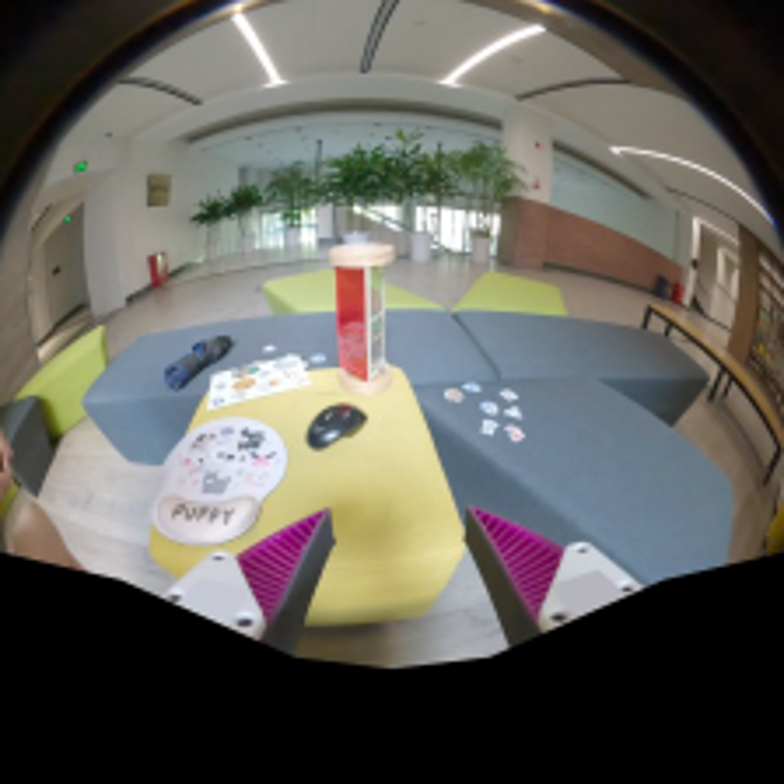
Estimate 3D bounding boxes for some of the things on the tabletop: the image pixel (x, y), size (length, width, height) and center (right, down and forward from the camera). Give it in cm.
1. black computer mouse: [337, 421], [8.5, 4.9, 3.2], [-8.4, 5.5, 45.2] cm

